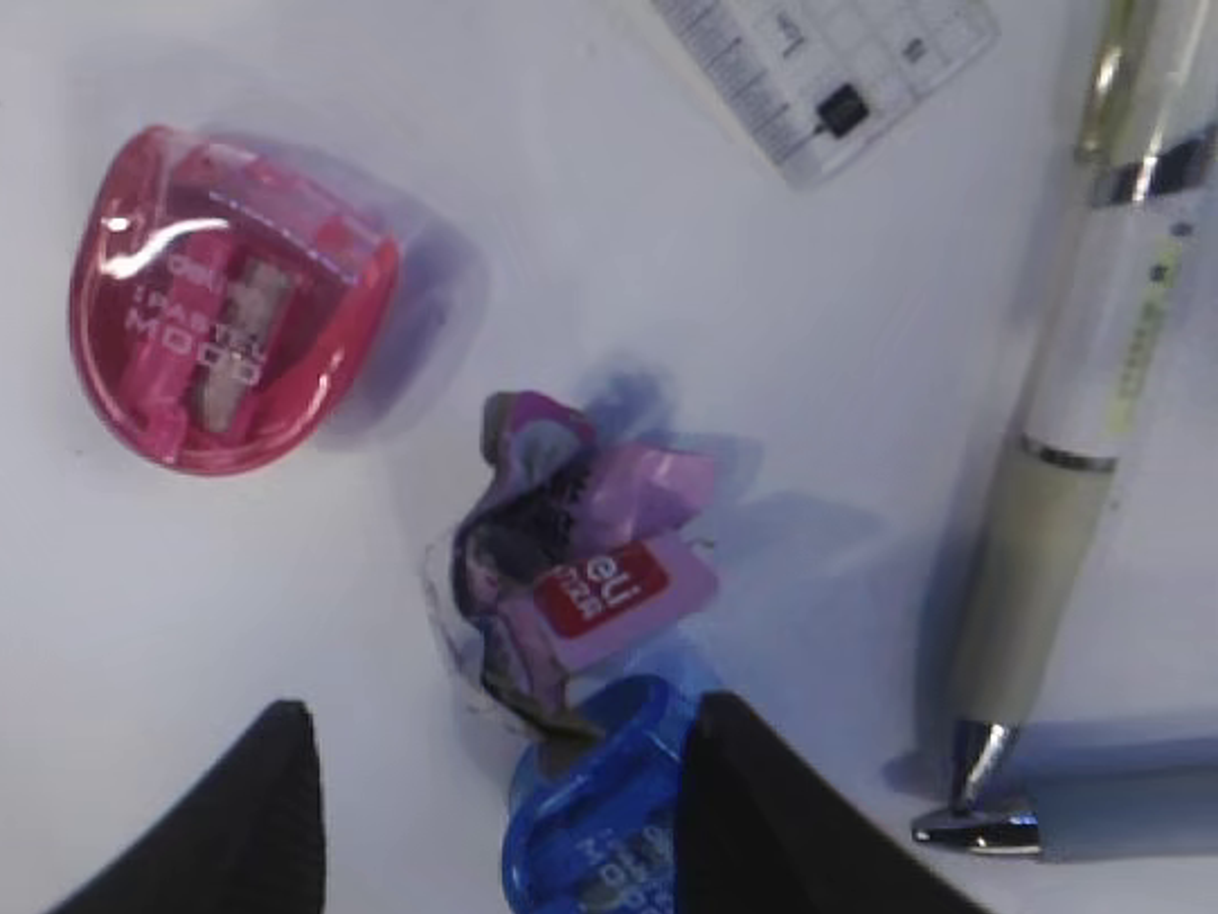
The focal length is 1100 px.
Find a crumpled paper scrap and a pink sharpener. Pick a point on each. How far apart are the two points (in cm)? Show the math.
Crumpled paper scrap: pixel (554, 577), depth ≈ 13.5 cm
Pink sharpener: pixel (228, 305), depth ≈ 13.8 cm
Difference in the image plane ≈ 5.3 cm
Depth difference = 13.8 - 13.5 = 0.3 cm
Total distance = √(difference in the image plane² + depth difference²) = √(5.3² + 0.3²) = 5.3 cm
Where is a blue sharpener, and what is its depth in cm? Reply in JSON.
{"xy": [606, 829], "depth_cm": 15.6}
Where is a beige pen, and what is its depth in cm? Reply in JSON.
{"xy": [1095, 404], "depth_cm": 13.9}
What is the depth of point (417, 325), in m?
0.155
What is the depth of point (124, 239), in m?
0.137
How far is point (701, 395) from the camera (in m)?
0.154
